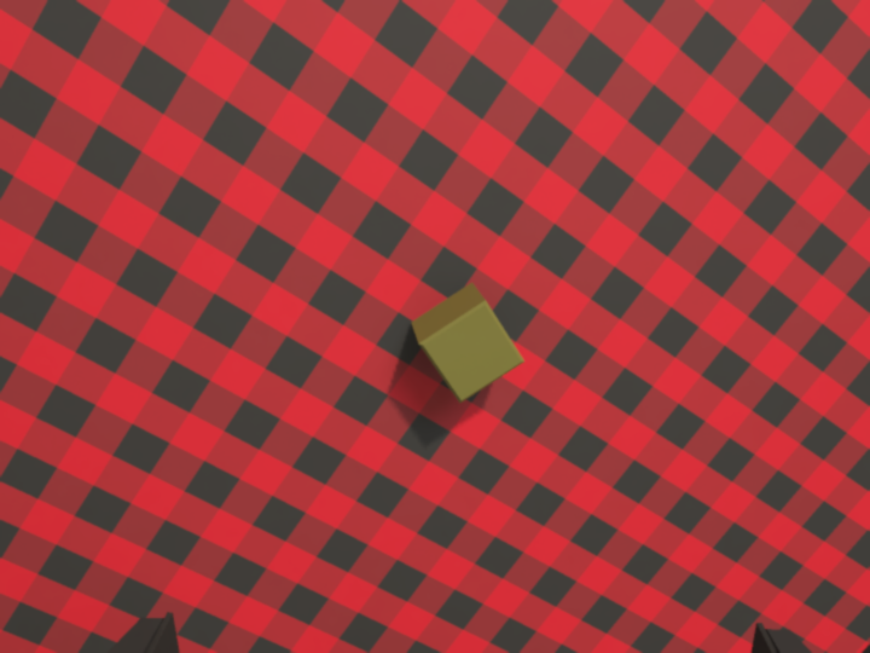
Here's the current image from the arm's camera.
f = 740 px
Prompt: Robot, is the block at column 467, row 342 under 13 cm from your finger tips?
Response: yes

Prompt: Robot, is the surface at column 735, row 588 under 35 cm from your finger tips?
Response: yes

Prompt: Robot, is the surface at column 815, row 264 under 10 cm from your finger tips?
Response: no

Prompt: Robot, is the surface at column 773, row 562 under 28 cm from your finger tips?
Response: yes

